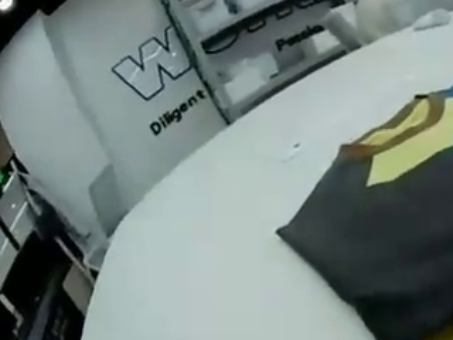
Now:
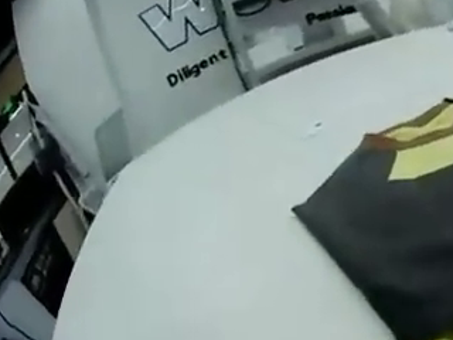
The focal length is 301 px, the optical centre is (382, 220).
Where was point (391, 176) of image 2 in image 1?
[369, 182]
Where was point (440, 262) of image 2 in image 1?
[427, 258]
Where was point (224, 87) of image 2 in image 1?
[206, 126]
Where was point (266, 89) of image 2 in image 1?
[245, 120]
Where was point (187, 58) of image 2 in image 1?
[166, 104]
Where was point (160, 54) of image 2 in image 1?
[139, 104]
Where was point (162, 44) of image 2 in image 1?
[139, 94]
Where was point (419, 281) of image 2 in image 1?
[407, 281]
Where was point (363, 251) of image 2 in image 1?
[348, 261]
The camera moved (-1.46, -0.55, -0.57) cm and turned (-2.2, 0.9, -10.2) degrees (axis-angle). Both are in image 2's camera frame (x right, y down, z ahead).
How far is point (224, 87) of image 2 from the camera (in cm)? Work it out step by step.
In image 1: (206, 126)
Lens distortion: too large to triangulate
Depth ≈ 202.8 cm
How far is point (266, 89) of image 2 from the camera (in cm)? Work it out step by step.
In image 1: (245, 120)
Lens distortion: too large to triangulate
Depth ≈ 72.4 cm
